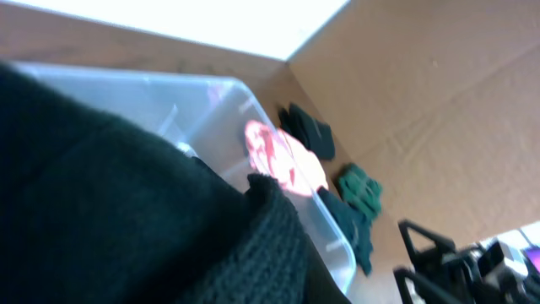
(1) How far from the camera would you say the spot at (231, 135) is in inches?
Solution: 15.6 in
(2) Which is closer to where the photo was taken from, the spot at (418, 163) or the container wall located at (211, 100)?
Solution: the container wall located at (211, 100)
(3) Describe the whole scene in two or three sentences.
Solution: A dark piece of fabric fills much of the left and lower part of the view, in front of a translucent plastic bin. Beyond it are a pink cloth and several dark or green crumpled cloths on a tan surface. A black mechanical-looking object is at the lower right, and a bright white area is at the top.
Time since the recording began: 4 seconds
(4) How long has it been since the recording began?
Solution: 4 seconds
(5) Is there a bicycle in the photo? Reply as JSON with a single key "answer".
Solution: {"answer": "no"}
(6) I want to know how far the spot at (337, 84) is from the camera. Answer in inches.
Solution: 36.7 in
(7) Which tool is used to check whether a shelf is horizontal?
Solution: A spirit level
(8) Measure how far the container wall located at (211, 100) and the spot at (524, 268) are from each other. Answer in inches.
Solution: 16.3 in
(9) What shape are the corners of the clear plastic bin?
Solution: Rounded
